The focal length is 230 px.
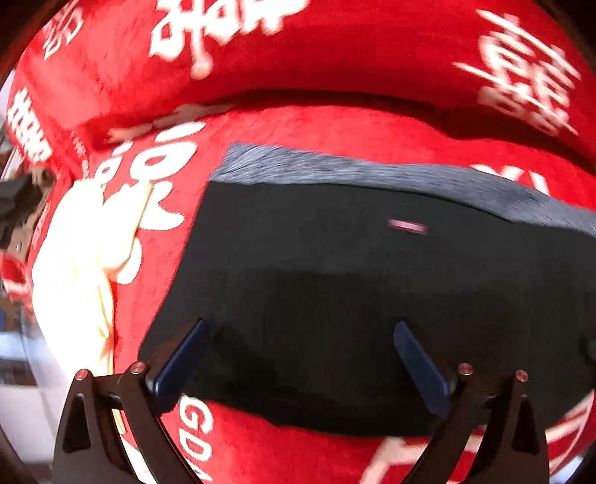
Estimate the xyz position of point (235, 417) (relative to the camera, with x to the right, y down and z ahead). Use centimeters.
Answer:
(-5.0, 12.5, 13.7)

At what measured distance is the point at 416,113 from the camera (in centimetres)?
21.1

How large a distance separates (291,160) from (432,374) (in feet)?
0.524

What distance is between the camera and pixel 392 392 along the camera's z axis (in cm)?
10.2

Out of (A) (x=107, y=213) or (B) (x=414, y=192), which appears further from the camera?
(A) (x=107, y=213)

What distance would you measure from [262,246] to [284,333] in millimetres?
56

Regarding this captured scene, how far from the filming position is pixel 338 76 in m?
0.182

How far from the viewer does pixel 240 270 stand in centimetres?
14.2

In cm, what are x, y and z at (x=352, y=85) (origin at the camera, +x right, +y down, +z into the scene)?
(5.6, -17.9, 19.2)

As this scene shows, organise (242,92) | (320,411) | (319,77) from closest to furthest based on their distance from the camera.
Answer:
(320,411), (319,77), (242,92)

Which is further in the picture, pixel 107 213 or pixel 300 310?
pixel 107 213

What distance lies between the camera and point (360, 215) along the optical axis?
14.5 cm

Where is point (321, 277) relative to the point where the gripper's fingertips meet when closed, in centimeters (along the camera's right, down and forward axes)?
(1.3, -2.0, 0.4)

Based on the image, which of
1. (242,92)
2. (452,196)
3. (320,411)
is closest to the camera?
(320,411)

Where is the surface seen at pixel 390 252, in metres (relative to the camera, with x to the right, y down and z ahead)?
(0.056, 0.000, 0.134)

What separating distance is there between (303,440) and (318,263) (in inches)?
5.12

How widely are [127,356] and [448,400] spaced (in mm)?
264

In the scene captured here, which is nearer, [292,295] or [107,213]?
[292,295]

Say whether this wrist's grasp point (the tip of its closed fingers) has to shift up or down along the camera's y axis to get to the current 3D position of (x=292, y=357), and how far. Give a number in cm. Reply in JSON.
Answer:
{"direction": "down", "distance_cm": 2.4}

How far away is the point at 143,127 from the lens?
295 millimetres

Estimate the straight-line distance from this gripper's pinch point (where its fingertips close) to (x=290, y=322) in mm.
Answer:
8

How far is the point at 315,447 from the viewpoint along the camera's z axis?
12.1 cm

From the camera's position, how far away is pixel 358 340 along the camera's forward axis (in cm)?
11.8

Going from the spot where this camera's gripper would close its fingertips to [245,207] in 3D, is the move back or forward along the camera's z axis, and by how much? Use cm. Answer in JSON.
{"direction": "forward", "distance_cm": 2.7}

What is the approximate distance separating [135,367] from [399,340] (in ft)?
0.393

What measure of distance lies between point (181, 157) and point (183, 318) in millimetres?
208

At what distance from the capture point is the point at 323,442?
0.398 ft
